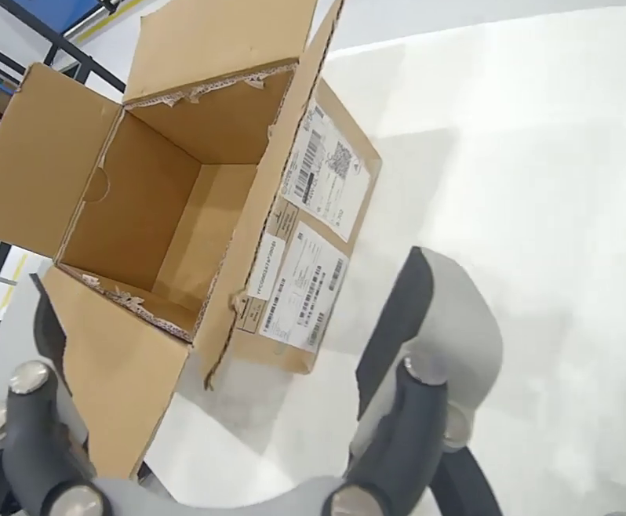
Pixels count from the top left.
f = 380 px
Question: Give the depth of the box at <151, 195> relative to the camera. Give it in m. Reply in plain English.
Answer: It's roughly 0.518 m from the lens.

Question: What depth does the camera see point <518, 175> at? Give it in m. Reply in plain English.
Answer: Looks like 0.343 m.

Question: For this image, determine the depth of point <121, 499>. Give it in m. Reply in plain English.
Answer: It's roughly 0.057 m from the lens.

Question: depth check: point <268, 37> vs point <78, 12>, which is farther
Reply in plain English.
Answer: It's point <78, 12>.

Question: Am I right that point <347, 252> is closer to the camera than point <461, 409>, or not? Yes or no?
Answer: No

Question: Estimate depth: point <49, 215>. Give it in m. Reply in plain English.
Answer: Maybe 0.421 m.

